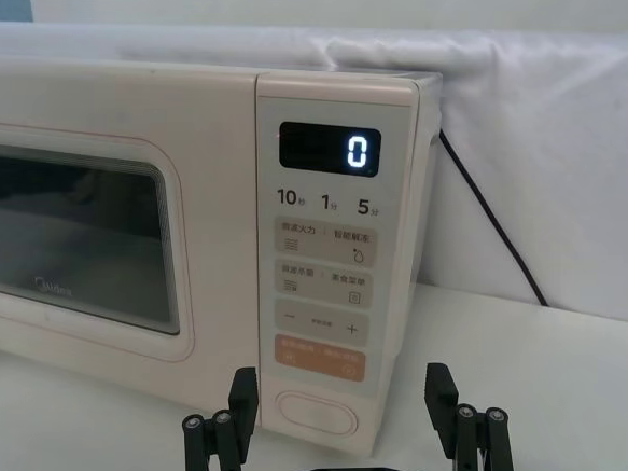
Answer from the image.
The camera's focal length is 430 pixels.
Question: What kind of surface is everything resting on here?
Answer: A plain white tabletop

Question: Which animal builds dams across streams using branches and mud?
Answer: The beaver

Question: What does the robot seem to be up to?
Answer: It seems to be approaching the microwave's control panel, perhaps to press a button.

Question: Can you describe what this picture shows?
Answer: A cream Midea microwave with a lit display and a panel of buttons sits on a white surface in front of white fabric, with two black gripper fingers at the bottom of the view.

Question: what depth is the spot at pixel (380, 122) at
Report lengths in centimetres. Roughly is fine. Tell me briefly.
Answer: 20 cm from the camera.

